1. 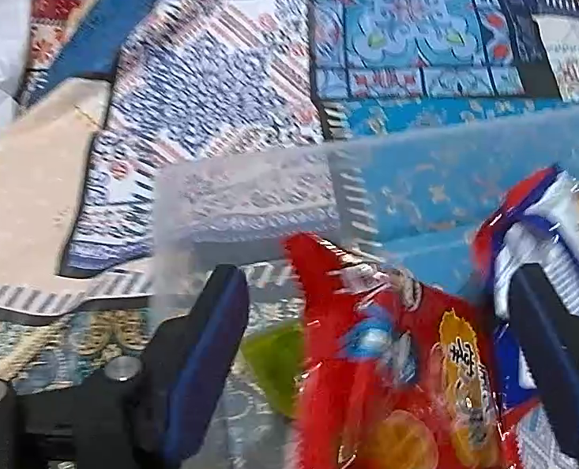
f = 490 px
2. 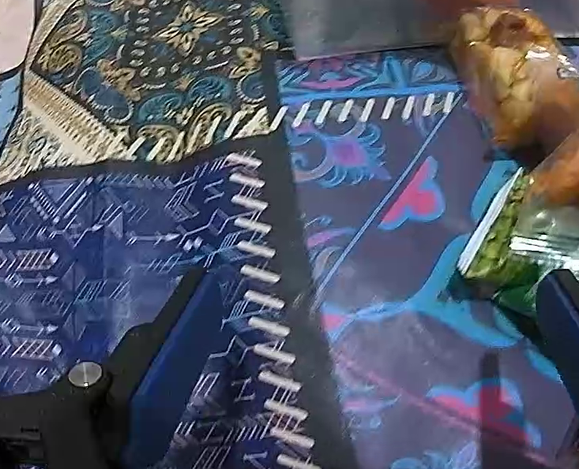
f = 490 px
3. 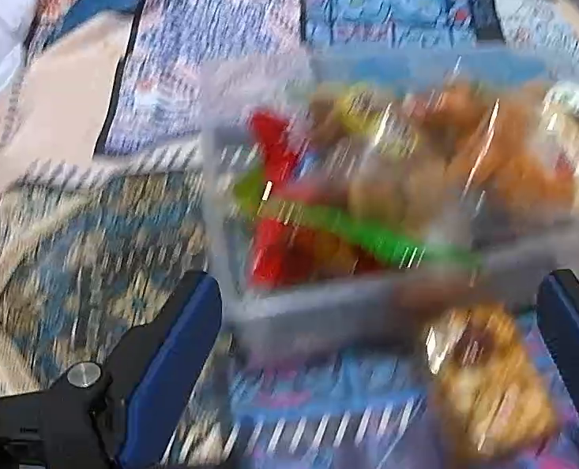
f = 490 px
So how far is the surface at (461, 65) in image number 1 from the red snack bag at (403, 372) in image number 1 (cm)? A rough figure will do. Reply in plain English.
roughly 34 cm

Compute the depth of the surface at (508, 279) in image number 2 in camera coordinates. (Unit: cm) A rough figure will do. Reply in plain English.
The camera is 15 cm from the surface at (508, 279) in image number 2.

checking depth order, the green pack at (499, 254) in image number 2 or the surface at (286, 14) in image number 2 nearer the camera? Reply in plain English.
the green pack at (499, 254) in image number 2

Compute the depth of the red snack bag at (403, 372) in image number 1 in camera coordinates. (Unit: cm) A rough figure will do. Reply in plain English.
It's about 14 cm away.

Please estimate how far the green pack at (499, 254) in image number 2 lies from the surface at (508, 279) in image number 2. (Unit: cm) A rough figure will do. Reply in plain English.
Around 1 cm.

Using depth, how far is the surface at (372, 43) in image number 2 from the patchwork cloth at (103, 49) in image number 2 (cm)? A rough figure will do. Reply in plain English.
It comes to 15 cm.

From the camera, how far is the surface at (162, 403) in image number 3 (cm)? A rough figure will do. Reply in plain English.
Depth: 9 cm.

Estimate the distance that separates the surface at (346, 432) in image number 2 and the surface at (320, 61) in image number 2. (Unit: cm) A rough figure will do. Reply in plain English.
Somewhere around 17 cm.

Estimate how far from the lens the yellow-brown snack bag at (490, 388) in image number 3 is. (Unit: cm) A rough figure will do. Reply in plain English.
Close to 19 cm.

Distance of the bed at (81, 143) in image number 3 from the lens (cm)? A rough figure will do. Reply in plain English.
I'd say 33 cm.

